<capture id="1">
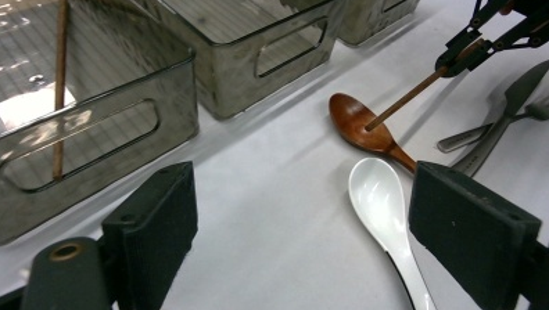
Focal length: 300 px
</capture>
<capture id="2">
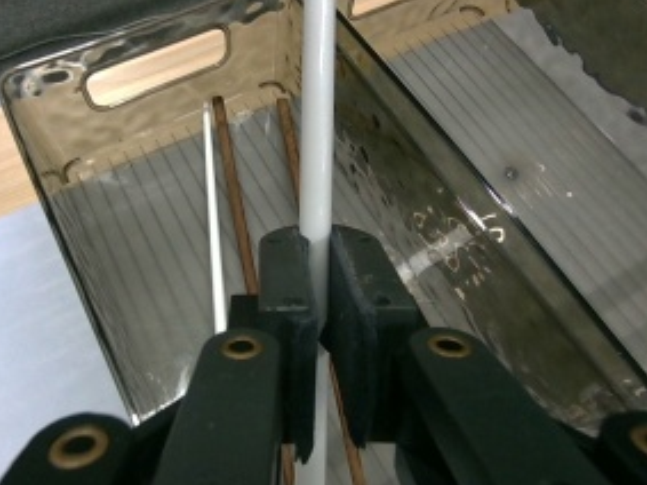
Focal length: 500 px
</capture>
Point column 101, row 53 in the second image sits 234 millimeters from the camera.
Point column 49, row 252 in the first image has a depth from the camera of 61 millimeters.
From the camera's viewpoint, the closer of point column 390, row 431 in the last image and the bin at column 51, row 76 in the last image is point column 390, row 431 in the last image.
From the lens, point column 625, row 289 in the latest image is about 288 millimeters away.
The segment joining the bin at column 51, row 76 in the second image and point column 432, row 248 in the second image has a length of 207 millimeters.
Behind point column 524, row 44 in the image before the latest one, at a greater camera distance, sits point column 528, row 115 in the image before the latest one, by 77 millimeters.
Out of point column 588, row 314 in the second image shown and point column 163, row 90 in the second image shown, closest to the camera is point column 588, row 314 in the second image shown.
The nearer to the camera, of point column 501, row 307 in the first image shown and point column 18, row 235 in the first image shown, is point column 501, row 307 in the first image shown.
